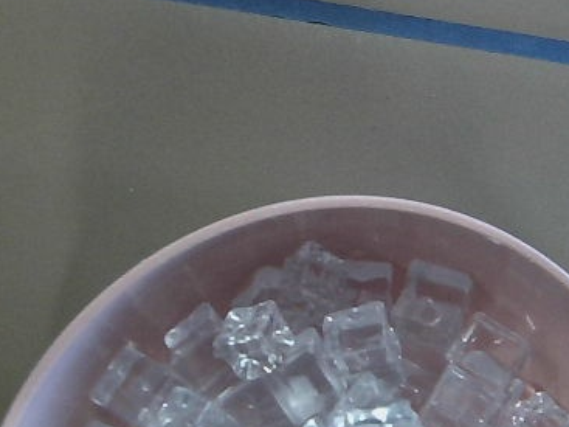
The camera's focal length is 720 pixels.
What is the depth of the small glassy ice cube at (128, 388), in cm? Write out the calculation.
Physical size ≈ 2.2 cm
Endpoints: (111, 414), (149, 357)
Size in pixels = √((149 − 111)² + (414 − 357)²) = 69 px
Depth = focal length × physical size ÷ size in pixels = 720 × 2.2 ÷ 69 = 23.0 cm
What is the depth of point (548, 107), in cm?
31.4
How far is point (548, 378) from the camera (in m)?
0.255
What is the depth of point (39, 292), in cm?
28.8
